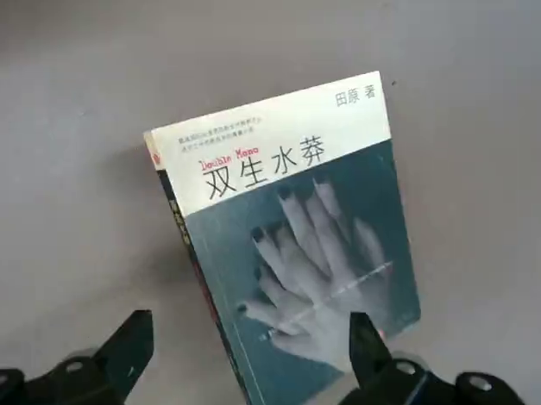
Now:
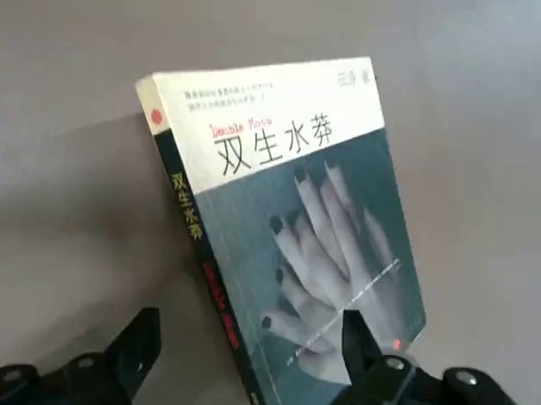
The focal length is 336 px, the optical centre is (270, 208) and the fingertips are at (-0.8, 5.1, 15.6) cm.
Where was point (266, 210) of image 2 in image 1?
[248, 223]
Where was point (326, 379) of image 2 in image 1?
[295, 353]
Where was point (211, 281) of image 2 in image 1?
[199, 278]
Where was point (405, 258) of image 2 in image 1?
[401, 260]
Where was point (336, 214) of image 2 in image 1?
[321, 223]
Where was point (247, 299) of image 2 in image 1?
[225, 292]
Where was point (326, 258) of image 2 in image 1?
[306, 260]
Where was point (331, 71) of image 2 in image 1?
[329, 93]
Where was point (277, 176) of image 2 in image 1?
[261, 195]
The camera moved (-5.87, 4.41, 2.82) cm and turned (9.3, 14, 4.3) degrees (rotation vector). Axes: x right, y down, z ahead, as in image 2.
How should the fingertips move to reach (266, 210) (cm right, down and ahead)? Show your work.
Match in image 1: (248, 223)
Lens distortion: small
Corrected for the turn = (248, 223) rotated by (-9.3, -14, -4.3) degrees = (164, 286)
Shift in x = 164 − 266 = -102 px
Pixels from centre = 164 − 270 = -106 px
Depth = (focal length × move right − pixels from centre × move ahead) ÷ shift = (336 × (-5.87) − (-106) × 2.82) ÷ (-102) = (-1972.32 − (-298.92)) ÷ (-102) = -1673.4 ÷ (-102) = 16.4 cm
Right of the camera = (x − centre x) × depth ÷ focal length = (266 − 270) × 16.4 ÷ 336 = -0.2 cm
Down from the camera = (y − centre y) × depth ÷ focal length = (210 − 208) × 16.4 ÷ 336 = 0.1 cm
Offset = (right, down, depth) − fingertips = (-0.2, 0.1, 16.4) − (-0.8, 5.1, 15.6) = (0.6, -5.0, 0.8) cm
Would closing now pinch that exact spot? no
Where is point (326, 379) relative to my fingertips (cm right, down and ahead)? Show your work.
Match in image 1: (295, 353)
Lens distortion: small
Corrected for the turn = (295, 353) rotated by (-9.3, -14, -4.3) degrees = (225, 426)
Shift in x = 225 − 326 = -101 px
Pixels from centre = 225 − 270 = -45 px
Depth = (focal length × move right − pixels from centre × move ahead) ÷ shift = (336 × (-5.87) − (-45) × 2.82) ÷ (-101) = (-1972.32 − (-126.9)) ÷ (-101) = -1845.42 ÷ (-101) = 18.3 cm
Right of the camera ≈ 3.1 cm
Down from the camera ≈ 9.5 cm
Offset = (right, down, depth) − fingertips = (3.1, 9.5, 18.3) − (-0.8, 5.1, 15.6) = (3.9, 4.4, 2.7) cm
Would closing now pinch that exact spot? no
